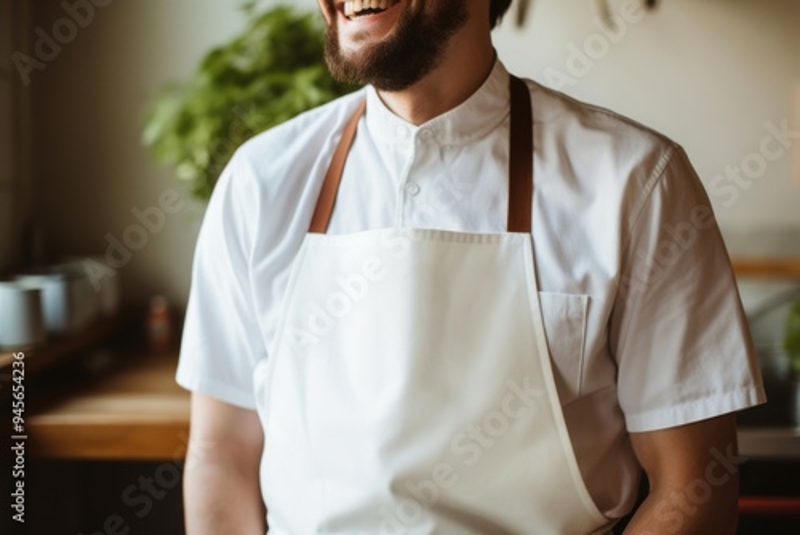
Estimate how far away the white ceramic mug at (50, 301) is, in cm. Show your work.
Edges: (48, 272), (48, 332)
Real size: about 12.8 cm
Apparent size = 332 - 272 = 60 px
Focal length: about 920 px
Distance = focal length * real size / apparent size = 920 * 12.8 / 60 = 196.3 cm
